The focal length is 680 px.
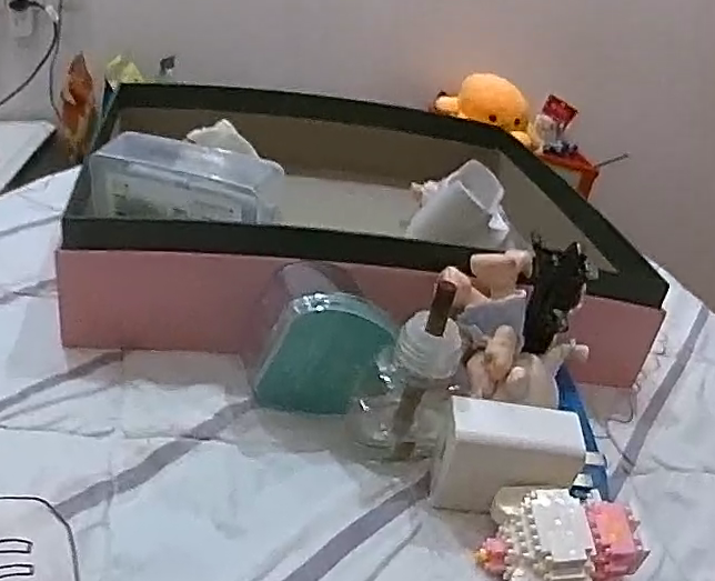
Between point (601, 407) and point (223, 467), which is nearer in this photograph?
point (223, 467)

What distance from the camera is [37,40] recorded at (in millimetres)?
1283

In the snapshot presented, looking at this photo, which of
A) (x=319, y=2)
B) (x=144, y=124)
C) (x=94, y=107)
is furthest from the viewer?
(x=319, y=2)

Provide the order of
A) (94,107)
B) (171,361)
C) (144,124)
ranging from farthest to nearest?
(94,107) → (144,124) → (171,361)

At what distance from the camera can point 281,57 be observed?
1405mm

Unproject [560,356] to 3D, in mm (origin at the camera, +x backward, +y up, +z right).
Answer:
(-280, -23, 86)

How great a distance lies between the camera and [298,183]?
0.463m

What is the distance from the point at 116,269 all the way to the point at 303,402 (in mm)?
91

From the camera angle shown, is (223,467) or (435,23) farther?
(435,23)

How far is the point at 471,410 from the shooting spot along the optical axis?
23.2 cm

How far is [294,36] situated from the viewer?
138.7 centimetres

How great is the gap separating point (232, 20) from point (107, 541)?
4.398ft

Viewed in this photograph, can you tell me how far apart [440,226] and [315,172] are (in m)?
0.150

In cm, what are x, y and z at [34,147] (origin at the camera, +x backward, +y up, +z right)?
(-123.9, 31.0, -61.0)

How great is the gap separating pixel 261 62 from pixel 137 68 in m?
0.272

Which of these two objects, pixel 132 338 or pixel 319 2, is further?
pixel 319 2

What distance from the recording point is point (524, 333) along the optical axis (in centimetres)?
28.0

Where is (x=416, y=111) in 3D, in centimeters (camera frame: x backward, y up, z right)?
(-49.8, 13.2, 4.9)

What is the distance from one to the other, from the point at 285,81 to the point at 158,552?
135.2cm

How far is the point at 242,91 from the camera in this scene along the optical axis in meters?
0.466

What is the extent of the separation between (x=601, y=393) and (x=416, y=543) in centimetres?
15.5

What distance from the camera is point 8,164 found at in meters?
1.150

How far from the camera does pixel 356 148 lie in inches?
19.52
